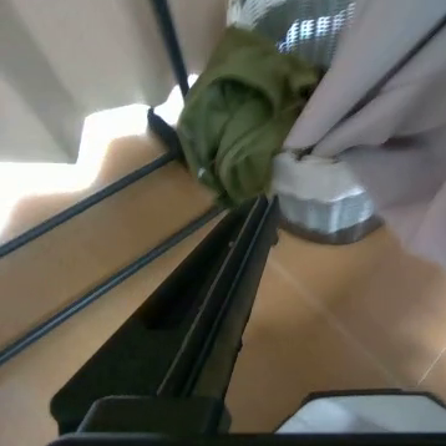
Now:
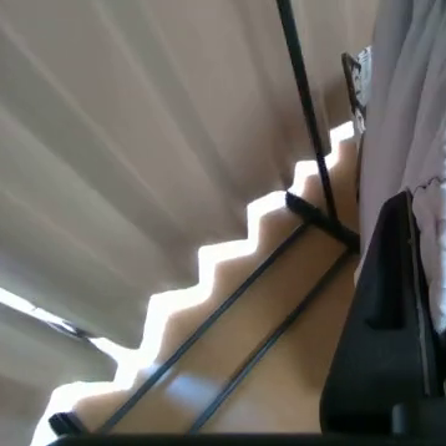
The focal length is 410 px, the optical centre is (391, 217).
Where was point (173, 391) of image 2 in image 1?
out of view
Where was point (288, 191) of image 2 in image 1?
[153, 109]
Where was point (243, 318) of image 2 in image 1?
[31, 274]
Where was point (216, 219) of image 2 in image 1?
[5, 119]
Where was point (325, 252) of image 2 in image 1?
[185, 202]
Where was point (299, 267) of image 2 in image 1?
[142, 216]
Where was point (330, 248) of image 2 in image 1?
[195, 200]
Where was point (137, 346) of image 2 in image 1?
out of view
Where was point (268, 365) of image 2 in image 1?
[49, 351]
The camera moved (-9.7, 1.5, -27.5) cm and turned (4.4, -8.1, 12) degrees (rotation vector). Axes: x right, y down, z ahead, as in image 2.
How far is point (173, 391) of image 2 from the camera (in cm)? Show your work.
Same point in image 1: out of view, so can't triangulate
Depth by eye ~ 94.0 cm
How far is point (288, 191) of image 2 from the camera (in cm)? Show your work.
Same point in image 1: (153, 109)
Lens distortion: small
Without the rotation = (153, 109) rotated by (-4.4, 8.1, -12) degrees = (215, 190)
Shift in x = 215 - 288 = -73 px
Pixels from centre = 215 - 391 = -176 px
Depth = (focal length * move right - pixels from centre * move ahead) / shift = (410 * (-9.7) - (-176) * (-27.5)) / (-73) = (-3977 - 4840) / (-73) = -8817 / (-73) = 120.8 cm
